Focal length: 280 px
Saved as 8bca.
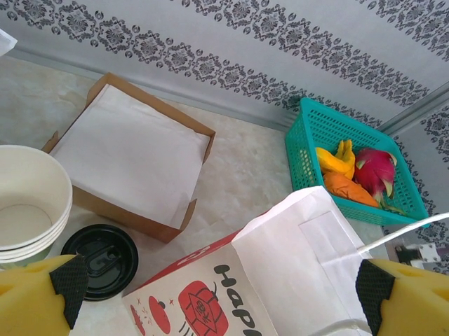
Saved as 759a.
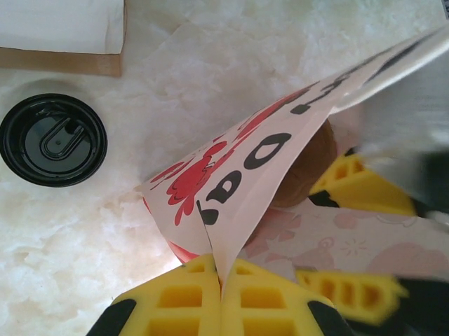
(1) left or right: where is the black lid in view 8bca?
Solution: left
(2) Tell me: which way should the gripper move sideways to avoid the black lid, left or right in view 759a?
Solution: right
